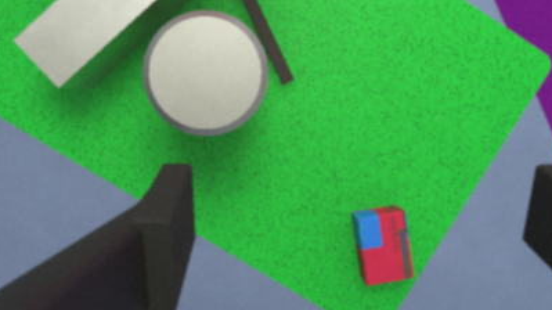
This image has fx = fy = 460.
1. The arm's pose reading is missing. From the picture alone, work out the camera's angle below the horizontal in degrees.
Approximately 81°
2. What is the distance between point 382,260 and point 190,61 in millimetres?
Approximately 221 mm
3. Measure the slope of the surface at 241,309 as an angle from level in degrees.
Approximately 0°
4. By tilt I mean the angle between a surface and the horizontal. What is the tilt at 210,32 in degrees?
Approximately 0°
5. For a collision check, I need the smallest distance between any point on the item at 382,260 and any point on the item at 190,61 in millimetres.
Approximately 117 mm
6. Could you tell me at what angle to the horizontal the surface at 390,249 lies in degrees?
Approximately 0°
